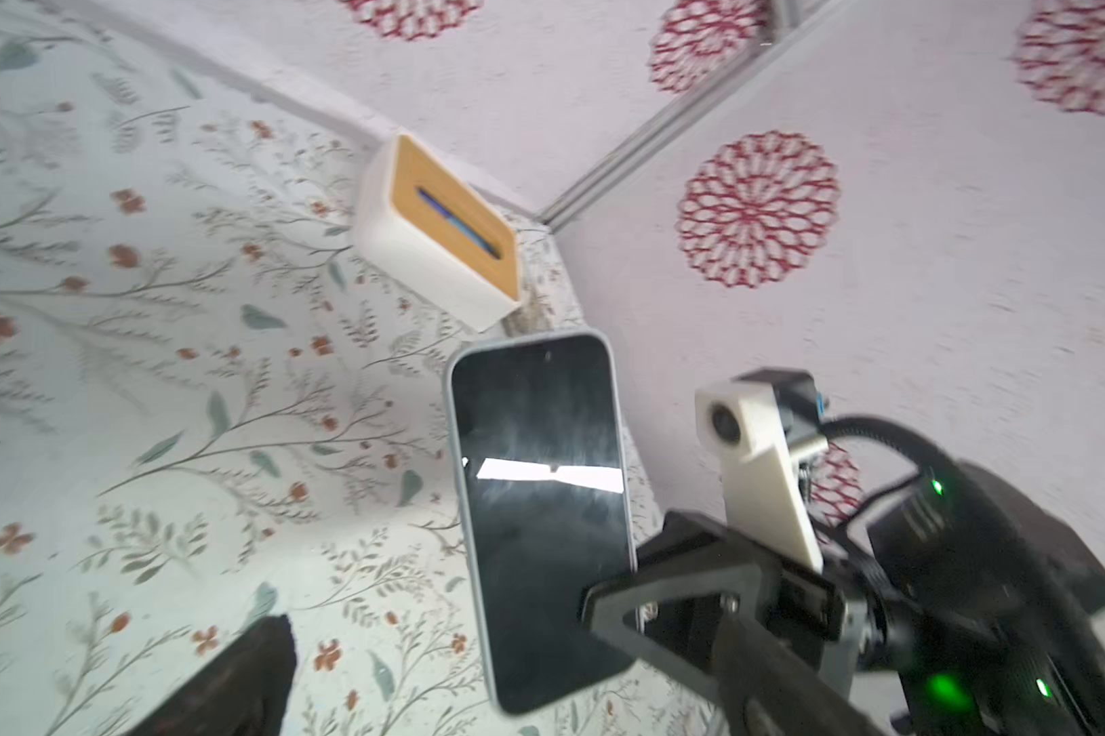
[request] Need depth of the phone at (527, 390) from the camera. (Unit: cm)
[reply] 18.4 cm
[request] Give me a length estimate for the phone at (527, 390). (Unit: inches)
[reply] 5.9 in
